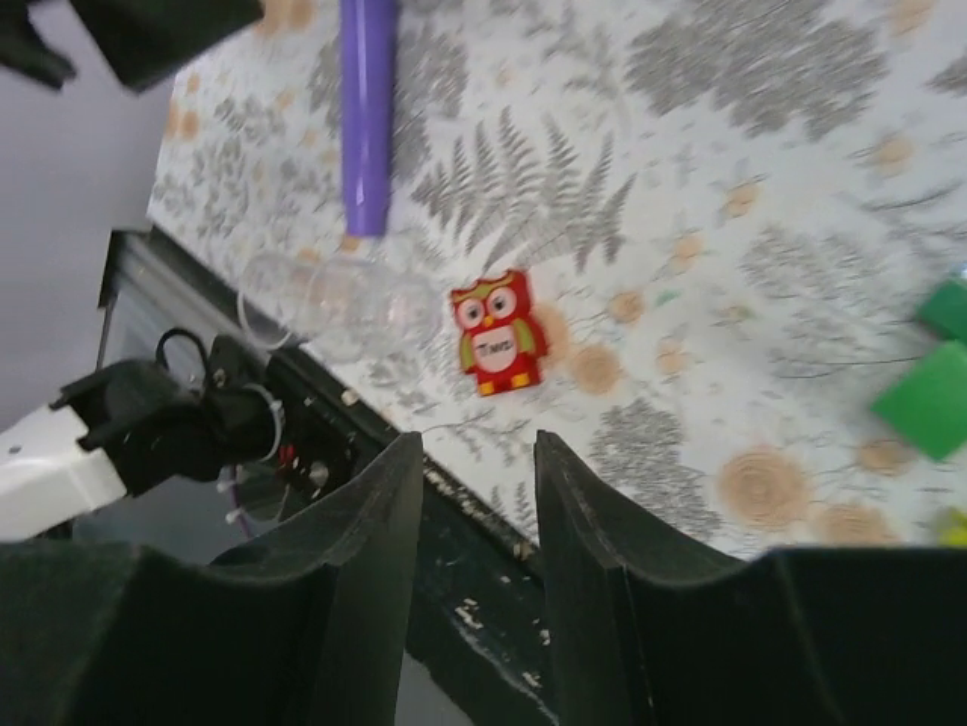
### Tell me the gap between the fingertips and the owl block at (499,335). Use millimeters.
around 207 millimeters

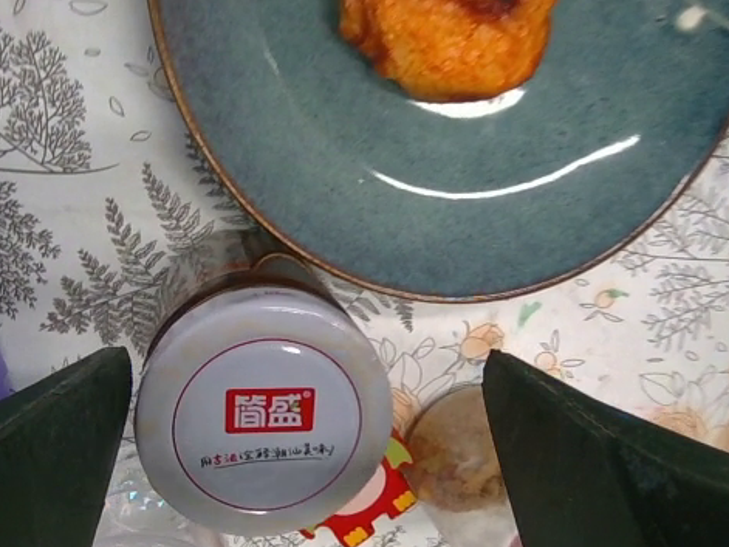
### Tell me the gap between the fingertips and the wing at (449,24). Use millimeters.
around 117 millimeters

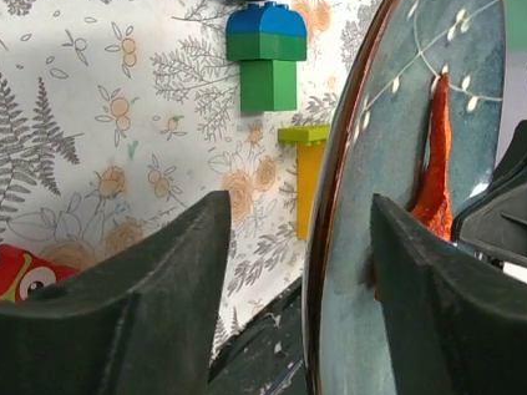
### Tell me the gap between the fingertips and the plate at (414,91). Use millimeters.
around 80 millimeters

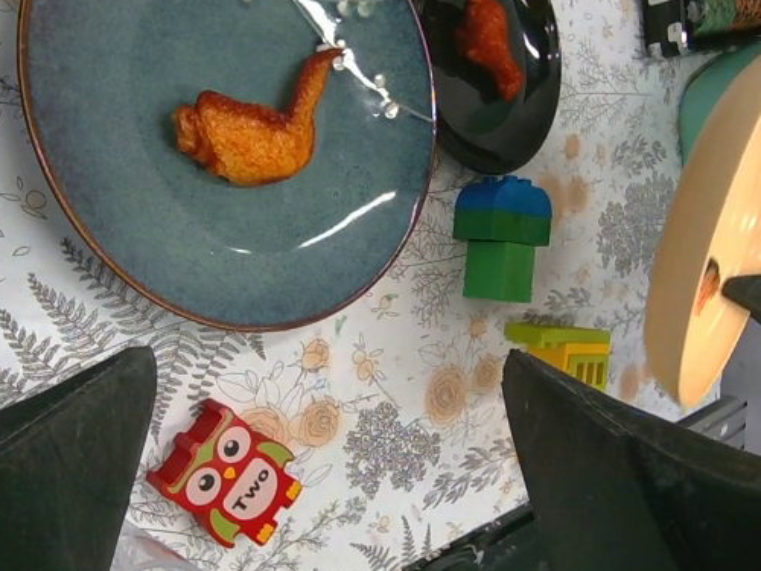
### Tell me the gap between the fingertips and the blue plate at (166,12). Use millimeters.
around 188 millimeters

